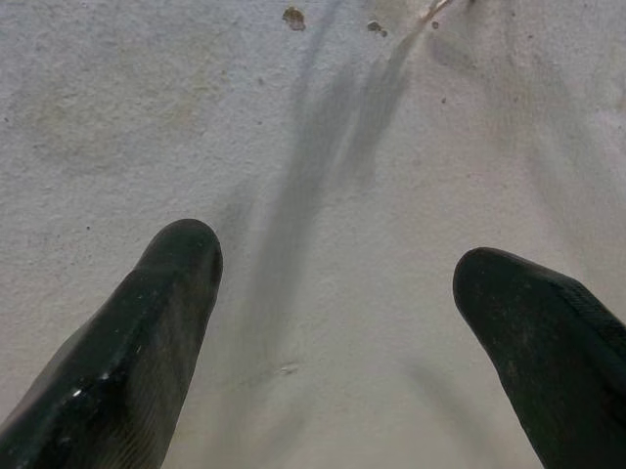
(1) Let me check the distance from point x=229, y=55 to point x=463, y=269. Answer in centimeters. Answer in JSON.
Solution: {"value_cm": 10.9}
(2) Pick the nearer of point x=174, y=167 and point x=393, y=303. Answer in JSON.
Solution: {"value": "point x=174, y=167"}
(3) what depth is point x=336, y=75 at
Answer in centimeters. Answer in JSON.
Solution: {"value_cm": 16.0}
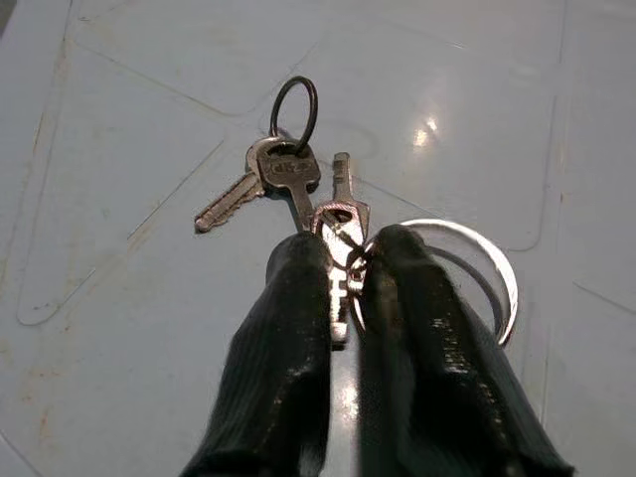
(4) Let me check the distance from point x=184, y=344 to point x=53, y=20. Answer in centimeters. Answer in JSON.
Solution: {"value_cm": 19.0}
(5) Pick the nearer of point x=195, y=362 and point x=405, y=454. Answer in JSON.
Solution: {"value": "point x=405, y=454"}
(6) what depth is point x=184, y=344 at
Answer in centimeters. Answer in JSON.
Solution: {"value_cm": 9.9}
